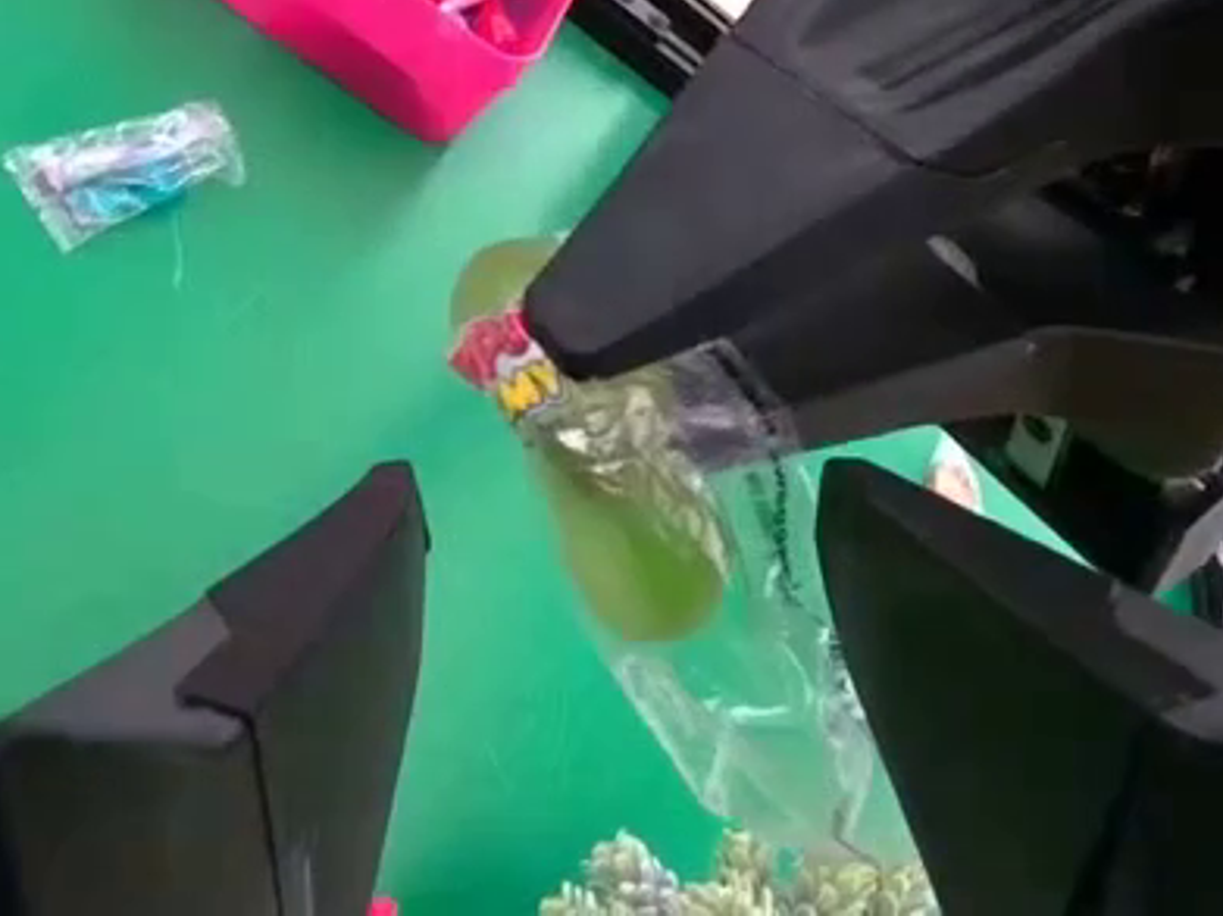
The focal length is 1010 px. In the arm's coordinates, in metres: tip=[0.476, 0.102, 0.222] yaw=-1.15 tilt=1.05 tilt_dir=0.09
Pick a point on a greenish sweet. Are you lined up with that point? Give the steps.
Greenish sweet: at (624, 511)
Spot straight below the gripper: (616, 523)
Offset right in the image ≈ -0.008 m
Offset up in the image ≈ -0.005 m
Image right, in the arm's axes = (cos(yaw), sin(yaw)) = (cos(-1.15), sin(-1.15)) = (0.408, -0.913)
Image up, in the arm's axes = (-sin(yaw), cos(yaw)) = (0.913, 0.408)
Move = offset right × image right + offset up × image up = -0.008 × (0.408, -0.913) + (-0.005) × (0.913, 0.408) = (-0.008, 0.005) m
New position = tip + move = (0.476, 0.102) + (-0.008, 0.005) = (0.468, 0.107) m
Distance to move = √((-0.008)² + 0.005²) = 0.009 m
Lined up (within 0.02 m)? 0.009 < 0.02, so yes
